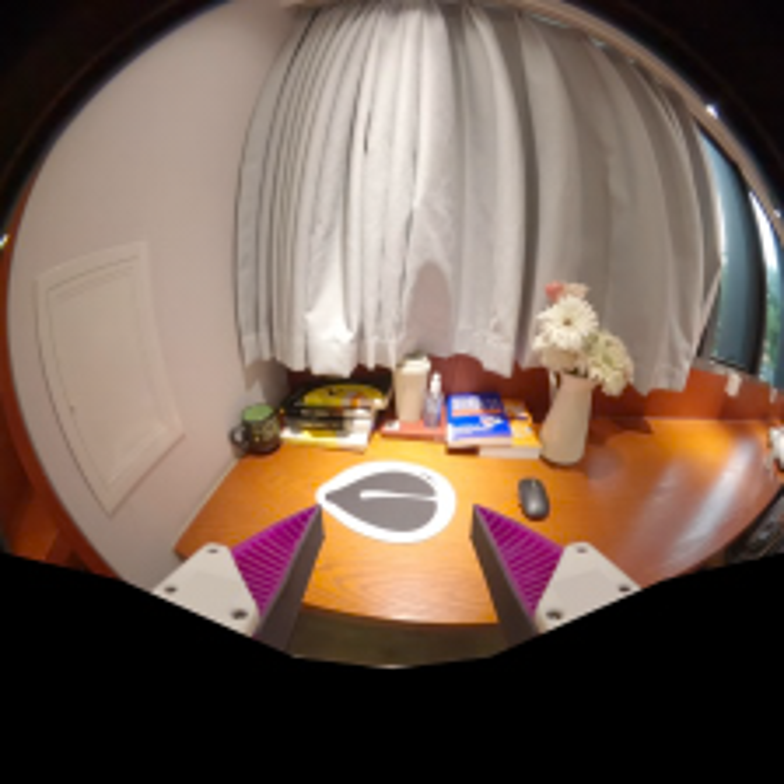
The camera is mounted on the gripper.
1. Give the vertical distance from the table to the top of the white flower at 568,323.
36.4 centimeters.
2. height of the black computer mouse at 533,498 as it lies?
3.2 centimeters.
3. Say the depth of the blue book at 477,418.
71.4 centimeters.
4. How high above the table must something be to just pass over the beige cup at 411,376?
18.2 centimeters.
